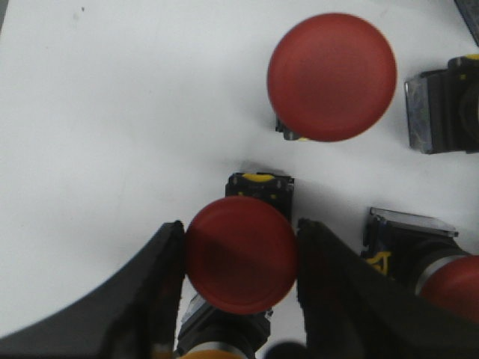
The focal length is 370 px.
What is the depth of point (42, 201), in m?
0.199
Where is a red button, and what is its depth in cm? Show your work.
Position in the image: (331, 71)
Edge pixels: (267, 77), (396, 77)
Apparent size = 396 - 267 = 129 px
Real size ~ 3.8 cm
Depth = focal length * real size / apparent size = 370 * 3.8 / 129 = 10.9 cm
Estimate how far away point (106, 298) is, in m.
0.074
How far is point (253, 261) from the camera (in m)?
0.118
